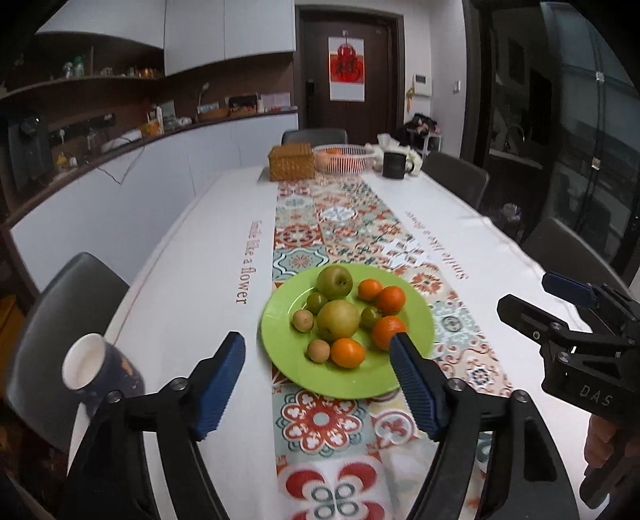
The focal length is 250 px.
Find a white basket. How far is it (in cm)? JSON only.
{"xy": [354, 159], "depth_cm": 81.1}
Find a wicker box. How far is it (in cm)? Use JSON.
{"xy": [290, 161], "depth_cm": 77.1}
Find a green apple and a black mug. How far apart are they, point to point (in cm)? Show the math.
Green apple: at (334, 282), depth ≈ 32.0 cm
Black mug: at (396, 165), depth ≈ 79.0 cm
Offset in the image plane ≈ 47.3 cm
Depth offset = 79.0 - 32.0 = 47.0 cm
Distance = √(offset in the image plane² + depth offset²) = √(47.3² + 47.0²) = 66.7 cm
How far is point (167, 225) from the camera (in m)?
1.32
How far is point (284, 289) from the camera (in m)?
0.34
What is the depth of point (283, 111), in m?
1.56
